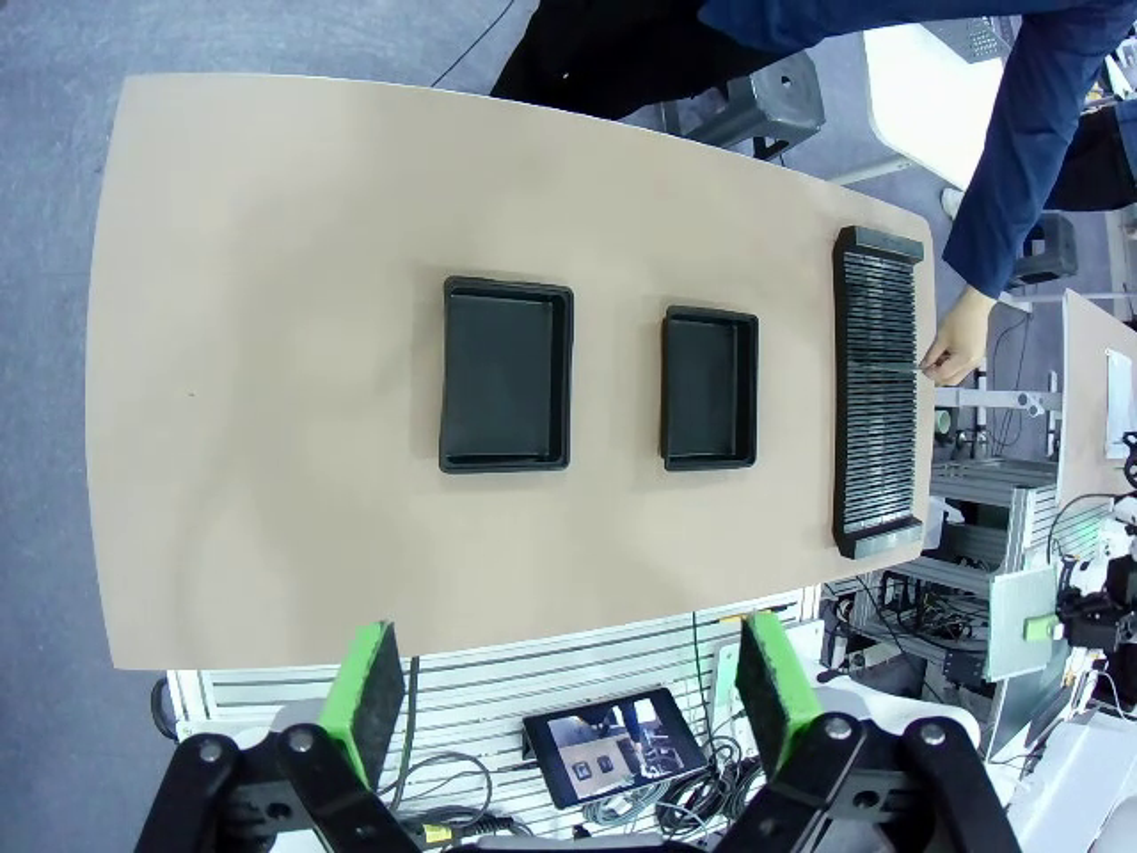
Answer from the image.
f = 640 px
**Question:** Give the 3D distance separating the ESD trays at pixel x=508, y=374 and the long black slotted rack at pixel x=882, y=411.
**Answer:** Estimated: 23.0 inches.

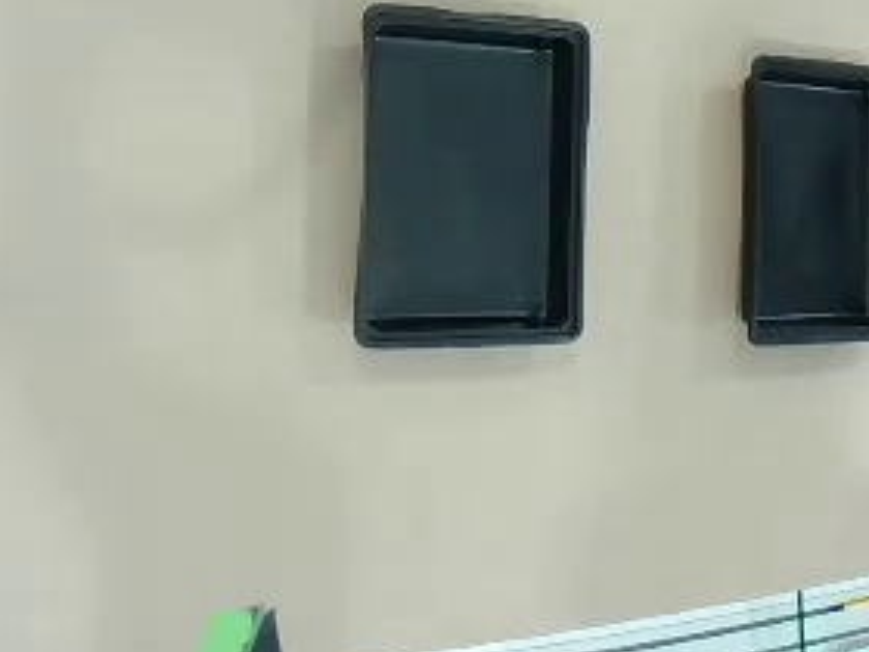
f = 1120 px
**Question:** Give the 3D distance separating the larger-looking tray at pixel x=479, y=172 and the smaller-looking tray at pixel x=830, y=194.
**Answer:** Estimated: 10.2 inches.

